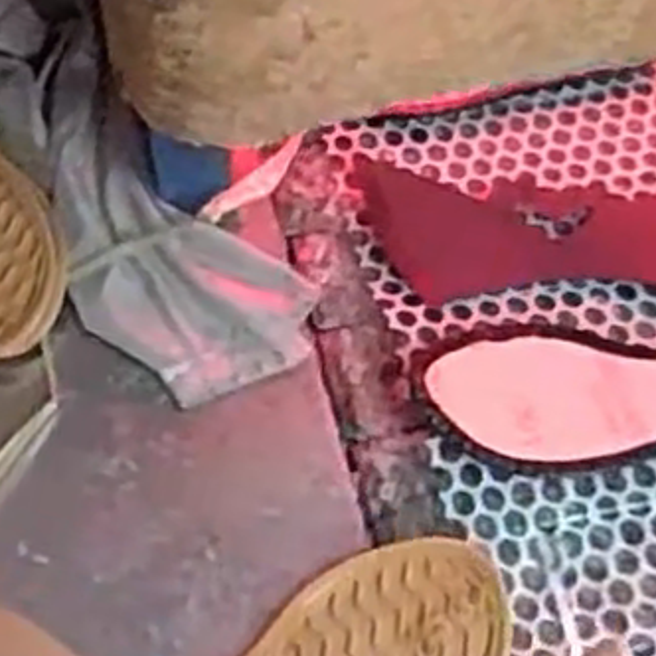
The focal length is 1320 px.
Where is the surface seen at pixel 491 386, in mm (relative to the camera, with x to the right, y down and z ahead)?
(81, 28, 684)

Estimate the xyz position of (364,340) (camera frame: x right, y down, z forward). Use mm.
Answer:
(19, 6, 720)

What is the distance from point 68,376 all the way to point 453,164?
0.870 feet

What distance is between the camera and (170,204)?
0.693 m

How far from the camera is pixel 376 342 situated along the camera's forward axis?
71.6 centimetres

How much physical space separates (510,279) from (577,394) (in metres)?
0.086

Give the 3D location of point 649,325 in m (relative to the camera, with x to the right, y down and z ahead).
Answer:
(0.170, -0.003, 0.729)

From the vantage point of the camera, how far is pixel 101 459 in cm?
65.4

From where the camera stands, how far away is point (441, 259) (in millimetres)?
742

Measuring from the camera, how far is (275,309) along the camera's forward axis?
27.26 inches

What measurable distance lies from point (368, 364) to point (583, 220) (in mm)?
161

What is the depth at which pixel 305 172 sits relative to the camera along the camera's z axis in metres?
0.780

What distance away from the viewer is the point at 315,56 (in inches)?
23.29

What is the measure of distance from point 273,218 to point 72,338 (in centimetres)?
13.9

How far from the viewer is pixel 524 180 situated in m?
0.785

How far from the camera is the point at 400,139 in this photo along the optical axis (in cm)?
79.0

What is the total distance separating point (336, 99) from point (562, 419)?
19.8 centimetres

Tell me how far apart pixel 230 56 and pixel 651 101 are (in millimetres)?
334
